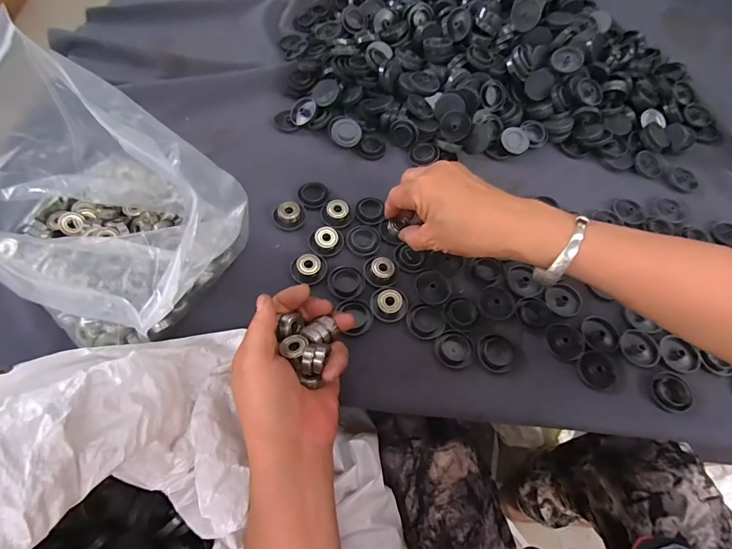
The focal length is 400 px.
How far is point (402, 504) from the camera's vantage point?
36.1 cm

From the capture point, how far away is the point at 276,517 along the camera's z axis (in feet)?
0.81

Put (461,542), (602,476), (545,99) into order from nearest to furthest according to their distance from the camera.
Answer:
(461,542) → (602,476) → (545,99)

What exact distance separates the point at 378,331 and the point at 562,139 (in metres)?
0.33

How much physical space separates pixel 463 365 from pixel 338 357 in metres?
0.12

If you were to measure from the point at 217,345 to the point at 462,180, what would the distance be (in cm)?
24.2

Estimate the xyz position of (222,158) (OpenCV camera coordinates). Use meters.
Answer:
(-0.154, -0.125, 0.433)

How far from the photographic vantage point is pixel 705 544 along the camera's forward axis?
36.1cm

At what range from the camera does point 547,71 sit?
0.49 m

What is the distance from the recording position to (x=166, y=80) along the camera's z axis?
0.47 meters

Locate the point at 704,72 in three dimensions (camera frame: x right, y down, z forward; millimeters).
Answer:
(468, -279, 558)

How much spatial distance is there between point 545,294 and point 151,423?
336 millimetres

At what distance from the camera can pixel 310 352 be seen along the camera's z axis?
28.7cm

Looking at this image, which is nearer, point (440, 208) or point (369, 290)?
point (440, 208)

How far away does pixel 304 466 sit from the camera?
0.855ft

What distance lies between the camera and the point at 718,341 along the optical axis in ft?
0.89

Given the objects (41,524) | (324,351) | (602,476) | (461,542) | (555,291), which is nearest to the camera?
(41,524)

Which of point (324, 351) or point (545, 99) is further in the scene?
point (545, 99)

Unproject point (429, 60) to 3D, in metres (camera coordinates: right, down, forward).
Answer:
(0.076, -0.256, 0.481)

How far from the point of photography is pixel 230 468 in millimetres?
276

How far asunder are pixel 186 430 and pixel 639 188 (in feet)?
1.66

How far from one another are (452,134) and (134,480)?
0.43m

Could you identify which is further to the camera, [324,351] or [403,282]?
[403,282]
